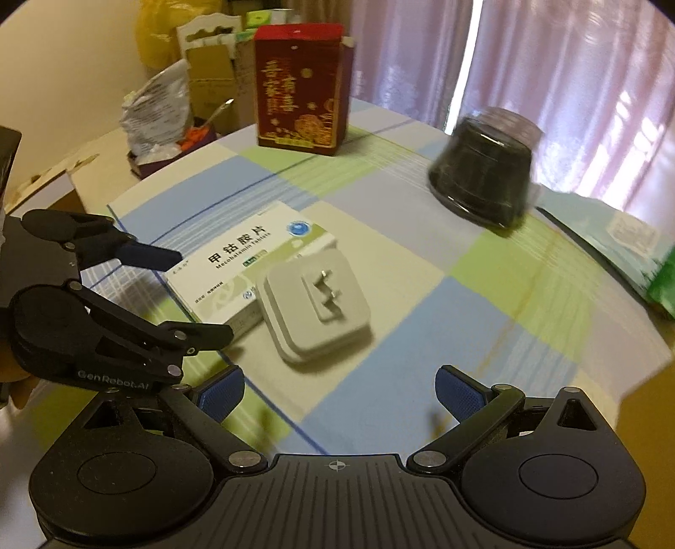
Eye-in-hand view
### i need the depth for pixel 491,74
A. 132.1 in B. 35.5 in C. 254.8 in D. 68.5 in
B

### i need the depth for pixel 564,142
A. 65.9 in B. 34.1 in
B

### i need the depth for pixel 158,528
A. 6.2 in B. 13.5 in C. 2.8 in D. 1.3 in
D

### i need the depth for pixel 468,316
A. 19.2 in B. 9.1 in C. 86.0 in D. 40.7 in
B

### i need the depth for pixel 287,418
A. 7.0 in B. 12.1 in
A

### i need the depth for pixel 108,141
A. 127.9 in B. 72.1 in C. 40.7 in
C

